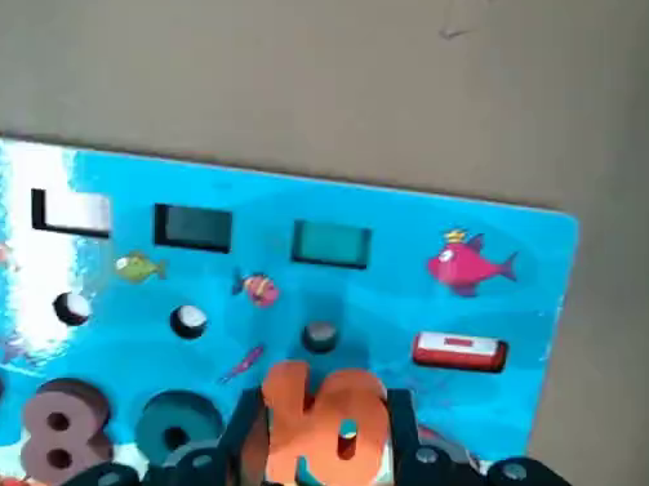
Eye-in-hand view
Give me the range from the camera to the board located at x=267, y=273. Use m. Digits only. 0.175
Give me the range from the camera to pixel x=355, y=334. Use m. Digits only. 0.178
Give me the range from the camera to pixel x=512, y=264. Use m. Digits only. 0.169
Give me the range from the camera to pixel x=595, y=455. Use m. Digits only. 0.189
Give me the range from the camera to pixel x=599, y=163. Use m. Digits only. 0.161
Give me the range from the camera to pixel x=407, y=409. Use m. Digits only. 0.131
